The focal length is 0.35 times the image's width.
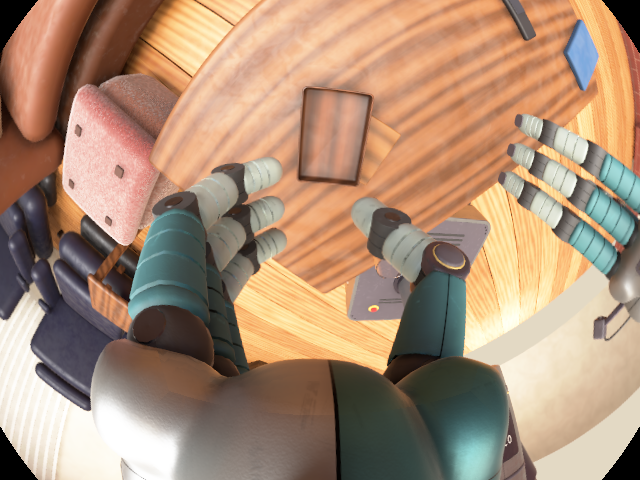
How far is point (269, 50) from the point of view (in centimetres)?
28.2

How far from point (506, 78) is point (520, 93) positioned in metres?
0.056

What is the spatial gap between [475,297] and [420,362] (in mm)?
1881

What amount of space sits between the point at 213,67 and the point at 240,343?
44.3 centimetres

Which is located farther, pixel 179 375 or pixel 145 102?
pixel 145 102

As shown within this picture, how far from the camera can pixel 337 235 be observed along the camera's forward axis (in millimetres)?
533

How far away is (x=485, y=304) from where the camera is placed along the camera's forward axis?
153.5cm

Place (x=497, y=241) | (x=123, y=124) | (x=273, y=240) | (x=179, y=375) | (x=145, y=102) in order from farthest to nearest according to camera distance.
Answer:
(x=497, y=241), (x=145, y=102), (x=123, y=124), (x=273, y=240), (x=179, y=375)

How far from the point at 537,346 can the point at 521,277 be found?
13.627 ft

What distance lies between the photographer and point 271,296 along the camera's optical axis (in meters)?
1.396

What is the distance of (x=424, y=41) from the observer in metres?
0.256

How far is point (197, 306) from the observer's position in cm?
6.4

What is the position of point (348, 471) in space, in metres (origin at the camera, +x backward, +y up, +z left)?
(-0.020, -0.034, -0.004)

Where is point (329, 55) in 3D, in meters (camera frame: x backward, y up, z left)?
(-0.291, 0.316, -0.016)

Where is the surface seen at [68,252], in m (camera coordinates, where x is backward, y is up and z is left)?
(-0.737, -0.077, 1.554)

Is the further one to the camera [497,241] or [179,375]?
[497,241]

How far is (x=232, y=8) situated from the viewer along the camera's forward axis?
44.4cm

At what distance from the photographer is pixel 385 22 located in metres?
0.242

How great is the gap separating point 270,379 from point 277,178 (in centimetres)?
15.7

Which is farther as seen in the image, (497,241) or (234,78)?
(497,241)

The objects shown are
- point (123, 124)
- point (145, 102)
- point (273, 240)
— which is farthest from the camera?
point (145, 102)

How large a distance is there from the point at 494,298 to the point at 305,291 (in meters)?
1.634

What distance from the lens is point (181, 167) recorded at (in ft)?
1.367
